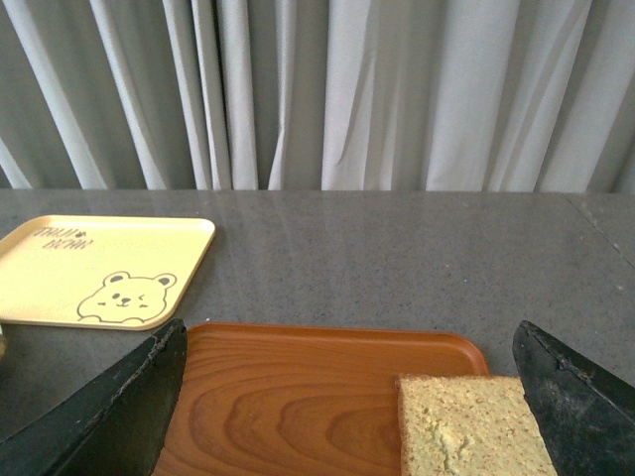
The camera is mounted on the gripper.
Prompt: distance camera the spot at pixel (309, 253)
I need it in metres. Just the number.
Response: 0.546

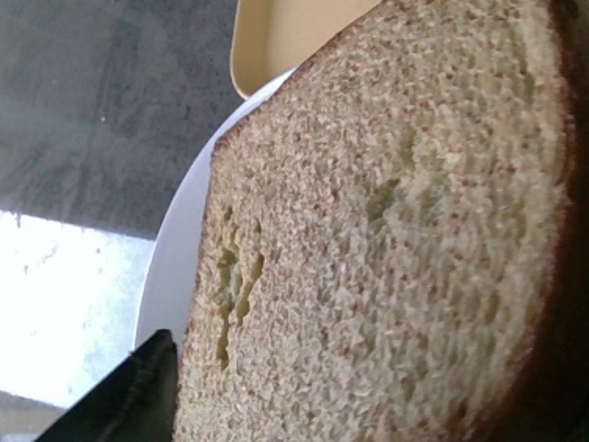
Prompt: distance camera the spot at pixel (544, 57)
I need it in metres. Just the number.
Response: 0.104

